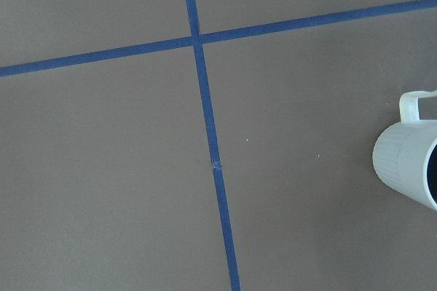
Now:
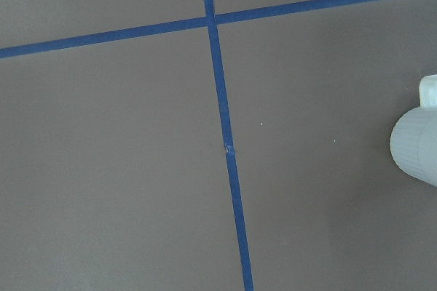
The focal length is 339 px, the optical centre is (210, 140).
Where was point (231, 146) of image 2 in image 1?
[218, 162]
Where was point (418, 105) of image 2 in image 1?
[398, 121]
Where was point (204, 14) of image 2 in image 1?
[189, 34]
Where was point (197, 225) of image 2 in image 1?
[185, 239]
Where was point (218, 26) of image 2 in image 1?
[204, 45]
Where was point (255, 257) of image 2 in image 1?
[243, 269]
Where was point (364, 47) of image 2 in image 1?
[346, 65]
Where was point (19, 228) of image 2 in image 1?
[10, 245]
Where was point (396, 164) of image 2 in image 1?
[379, 177]
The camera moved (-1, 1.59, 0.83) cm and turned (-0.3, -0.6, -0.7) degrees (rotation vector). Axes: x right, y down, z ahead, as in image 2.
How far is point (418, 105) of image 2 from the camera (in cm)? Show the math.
Match in image 1: (398, 121)
Lens distortion: small
Without the rotation = (398, 121) rotated by (0.3, 0.6, 0.7) degrees = (403, 121)
Shift in y = 121 - 105 = 16 px
Pixels from centre = 121 - 140 = -19 px
Depth = (focal length * move down - pixels from centre * move ahead) / shift = (339 * 1.59 - (-19) * 0.83) / 16 = (539.01 - (-15.77)) / 16 = 554.78 / 16 = 34.7 cm
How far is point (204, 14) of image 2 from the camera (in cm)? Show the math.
Match in image 1: (189, 34)
Lens distortion: small
Without the rotation = (189, 34) rotated by (0.3, 0.6, 0.7) degrees = (194, 32)
Shift in y = 32 - 14 = 18 px
Pixels from centre = 32 - 140 = -108 px
Depth = (focal length * move down - pixels from centre * move ahead) / shift = (339 * 1.59 - (-108) * 0.83) / 18 = (539.01 - (-89.64)) / 18 = 628.65 / 18 = 34.9 cm
